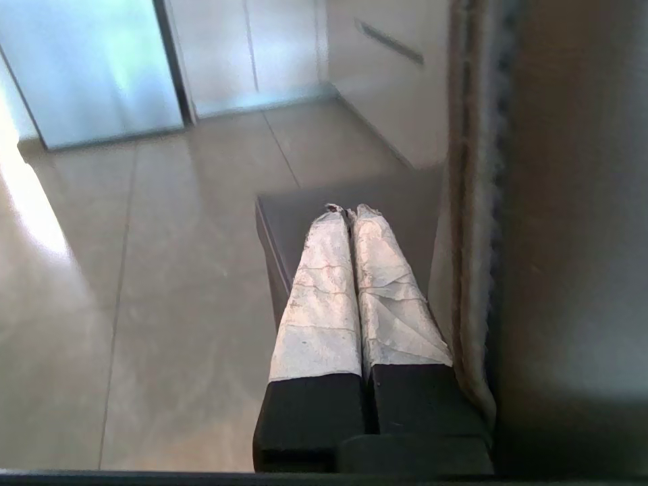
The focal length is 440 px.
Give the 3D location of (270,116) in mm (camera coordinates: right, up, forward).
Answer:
(-247, 579, 2016)

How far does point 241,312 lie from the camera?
1.054 meters

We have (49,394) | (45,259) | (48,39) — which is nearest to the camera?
(49,394)

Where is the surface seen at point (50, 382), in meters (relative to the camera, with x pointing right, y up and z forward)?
(-0.585, -0.299, 0.911)

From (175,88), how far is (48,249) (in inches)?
36.59

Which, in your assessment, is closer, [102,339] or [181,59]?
[102,339]

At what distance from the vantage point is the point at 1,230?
1.362 m

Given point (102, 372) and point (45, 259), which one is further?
point (45, 259)

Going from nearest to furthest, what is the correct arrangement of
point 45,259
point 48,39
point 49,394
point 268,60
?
point 49,394 < point 45,259 < point 48,39 < point 268,60

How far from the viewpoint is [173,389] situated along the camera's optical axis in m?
0.891

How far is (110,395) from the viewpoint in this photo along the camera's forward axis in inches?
34.64

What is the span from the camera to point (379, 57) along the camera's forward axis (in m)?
1.092

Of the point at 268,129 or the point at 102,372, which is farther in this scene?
the point at 268,129

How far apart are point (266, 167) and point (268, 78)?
0.651 m

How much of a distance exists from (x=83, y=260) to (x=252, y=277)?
0.510m

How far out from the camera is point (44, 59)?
160.0cm

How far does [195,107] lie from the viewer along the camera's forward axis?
202.4 cm

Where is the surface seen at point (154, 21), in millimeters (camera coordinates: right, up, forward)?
(-665, 865, 1699)

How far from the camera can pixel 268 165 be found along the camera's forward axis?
1640 mm

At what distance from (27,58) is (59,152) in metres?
0.371

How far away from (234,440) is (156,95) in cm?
156.5

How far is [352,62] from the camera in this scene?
4.037 feet

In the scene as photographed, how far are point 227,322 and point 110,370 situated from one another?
0.886ft
